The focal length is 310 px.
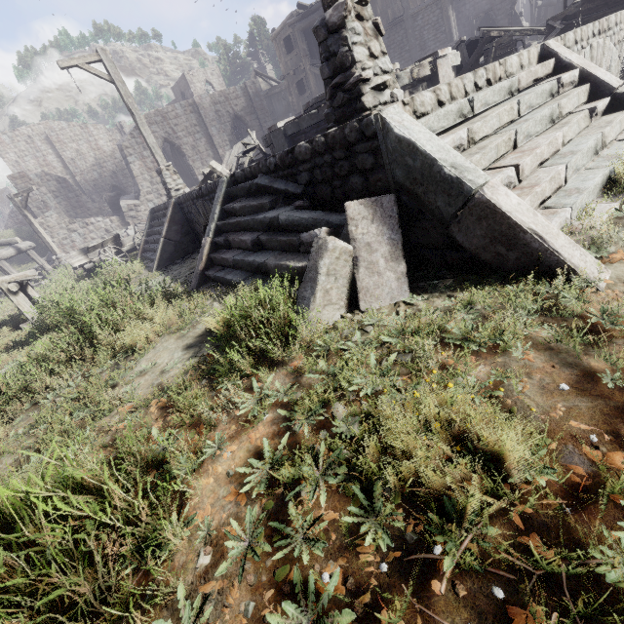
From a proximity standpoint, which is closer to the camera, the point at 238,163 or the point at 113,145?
the point at 238,163

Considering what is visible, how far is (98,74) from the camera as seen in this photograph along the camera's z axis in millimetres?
9977

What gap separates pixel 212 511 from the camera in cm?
184

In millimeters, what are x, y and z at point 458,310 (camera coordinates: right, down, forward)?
(1233, -12, 2621)

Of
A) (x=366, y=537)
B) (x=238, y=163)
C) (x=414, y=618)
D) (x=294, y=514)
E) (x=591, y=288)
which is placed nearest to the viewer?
(x=414, y=618)

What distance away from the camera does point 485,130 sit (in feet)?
11.2

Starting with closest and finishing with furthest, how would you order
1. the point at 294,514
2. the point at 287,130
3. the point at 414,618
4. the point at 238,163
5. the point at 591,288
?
1. the point at 414,618
2. the point at 294,514
3. the point at 591,288
4. the point at 287,130
5. the point at 238,163

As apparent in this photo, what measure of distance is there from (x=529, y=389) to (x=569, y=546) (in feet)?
2.63

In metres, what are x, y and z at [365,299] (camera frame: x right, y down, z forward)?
(0.53, -0.12, 3.12)

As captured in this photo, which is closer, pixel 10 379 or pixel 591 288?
pixel 591 288

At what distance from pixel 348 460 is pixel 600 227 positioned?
2893mm

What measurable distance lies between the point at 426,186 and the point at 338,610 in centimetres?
311

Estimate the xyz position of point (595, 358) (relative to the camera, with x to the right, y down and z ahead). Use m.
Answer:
(1.69, 0.28, 1.86)

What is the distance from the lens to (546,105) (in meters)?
3.99

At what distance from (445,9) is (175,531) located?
29.7 m

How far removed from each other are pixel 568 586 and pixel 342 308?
2408 mm

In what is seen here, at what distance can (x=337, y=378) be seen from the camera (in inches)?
93.5

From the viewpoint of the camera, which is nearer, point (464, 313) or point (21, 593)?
point (21, 593)

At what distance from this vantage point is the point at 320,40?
3.74 metres

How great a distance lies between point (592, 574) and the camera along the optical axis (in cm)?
109

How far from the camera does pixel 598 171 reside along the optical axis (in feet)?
11.2

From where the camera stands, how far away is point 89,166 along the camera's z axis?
124ft

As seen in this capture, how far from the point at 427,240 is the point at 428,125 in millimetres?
1175
